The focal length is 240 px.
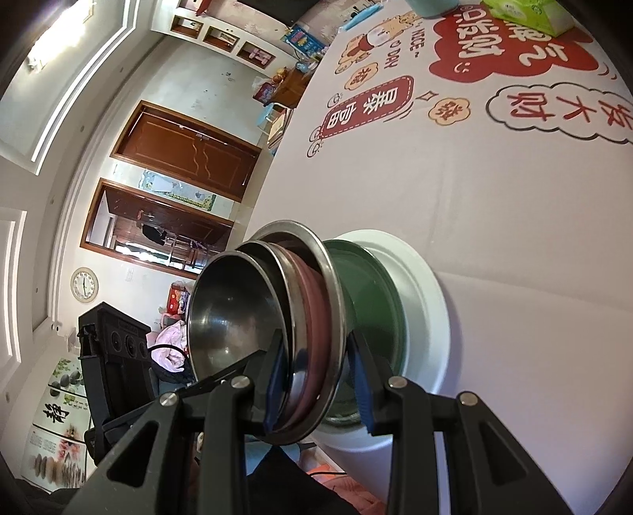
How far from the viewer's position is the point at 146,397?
0.15 meters

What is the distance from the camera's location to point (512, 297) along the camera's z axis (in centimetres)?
13.3

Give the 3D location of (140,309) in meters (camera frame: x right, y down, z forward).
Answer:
(-2.408, 0.495, 2.619)

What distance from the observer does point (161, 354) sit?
1.82 metres

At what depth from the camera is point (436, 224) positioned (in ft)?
0.65

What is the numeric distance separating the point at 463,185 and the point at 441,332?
132mm

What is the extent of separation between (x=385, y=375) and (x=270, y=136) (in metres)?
1.47

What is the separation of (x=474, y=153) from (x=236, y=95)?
396.4cm

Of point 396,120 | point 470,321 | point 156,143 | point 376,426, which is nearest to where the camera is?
point 376,426

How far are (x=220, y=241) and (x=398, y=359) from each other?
152.14 inches

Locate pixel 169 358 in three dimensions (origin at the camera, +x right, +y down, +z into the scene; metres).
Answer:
(-1.354, 0.774, 1.818)

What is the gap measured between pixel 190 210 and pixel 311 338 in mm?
3346

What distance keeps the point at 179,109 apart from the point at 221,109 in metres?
0.65

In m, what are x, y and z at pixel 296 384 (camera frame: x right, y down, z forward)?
(-0.010, 0.050, 0.102)

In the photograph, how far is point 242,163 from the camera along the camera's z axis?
10.709ft

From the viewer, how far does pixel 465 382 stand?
5.66 inches

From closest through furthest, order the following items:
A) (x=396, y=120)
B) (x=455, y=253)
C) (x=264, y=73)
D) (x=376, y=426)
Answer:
(x=376, y=426) < (x=455, y=253) < (x=396, y=120) < (x=264, y=73)

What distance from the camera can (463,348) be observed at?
15.4 centimetres

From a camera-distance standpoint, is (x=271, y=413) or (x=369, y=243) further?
(x=369, y=243)

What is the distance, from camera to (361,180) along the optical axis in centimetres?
29.1

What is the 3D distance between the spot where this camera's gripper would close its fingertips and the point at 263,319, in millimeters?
50

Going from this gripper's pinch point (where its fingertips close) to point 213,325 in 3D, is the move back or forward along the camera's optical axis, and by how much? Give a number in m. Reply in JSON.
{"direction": "forward", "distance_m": 0.037}

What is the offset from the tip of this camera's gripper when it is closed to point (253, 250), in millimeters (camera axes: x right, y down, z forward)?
(-37, -49, 2)

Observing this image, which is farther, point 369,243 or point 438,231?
point 369,243

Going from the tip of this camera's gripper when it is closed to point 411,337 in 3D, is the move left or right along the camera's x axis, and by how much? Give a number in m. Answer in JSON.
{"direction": "right", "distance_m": 0.072}

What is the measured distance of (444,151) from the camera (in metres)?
0.20

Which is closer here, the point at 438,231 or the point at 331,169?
the point at 438,231
